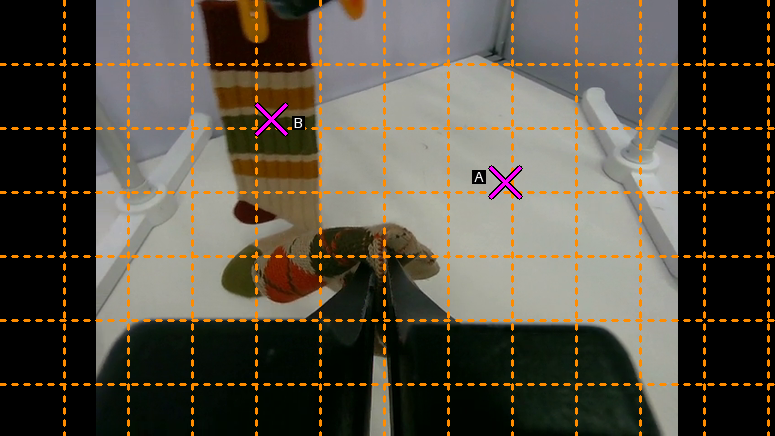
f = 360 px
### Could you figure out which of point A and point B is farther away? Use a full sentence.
Given point A and point B, the farther one from the lens is point A.

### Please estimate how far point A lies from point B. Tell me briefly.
Straight-line distance, point A to point B: 309mm.

